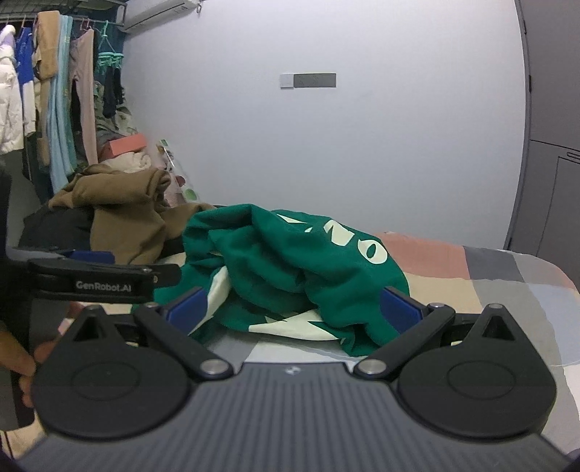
Work out how far the checked bedspread at x=508, y=286 is from the camera's viewpoint.
0.46 metres.
What's the camera depth reading for the spot at x=402, y=44?
1.26 metres.
How far does the camera sit from the spot at x=279, y=83?
1.56 metres.
The spot at x=339, y=272 and the spot at x=513, y=243: which of them is farther from the lens?
The spot at x=513, y=243.
Along the viewing direction, how far away is the spot at x=385, y=116?
1.47 metres.
Tell me how far into the scene the spot at x=426, y=92 sits, measured from the camera.
1.34 metres.
From the camera, how far is the spot at x=419, y=109?
1.39 metres.
